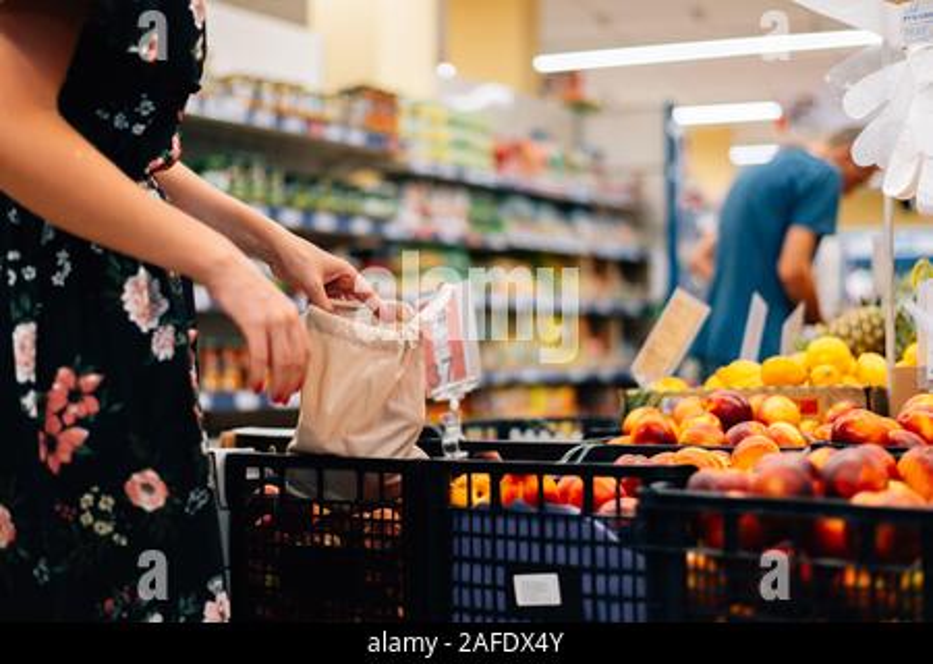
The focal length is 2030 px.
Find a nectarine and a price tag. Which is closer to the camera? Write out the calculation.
Nectarine: pixel (782, 478), depth ≈ 213.6 cm
Price tag: pixel (450, 343), depth ≈ 291.3 cm
Depths: 213.6 < 291.3
Answer: nectarine
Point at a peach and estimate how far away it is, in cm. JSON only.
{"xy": [861, 428], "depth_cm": 267.5}
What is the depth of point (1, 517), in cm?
220.4
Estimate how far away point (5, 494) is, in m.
2.208
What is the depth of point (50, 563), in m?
2.191
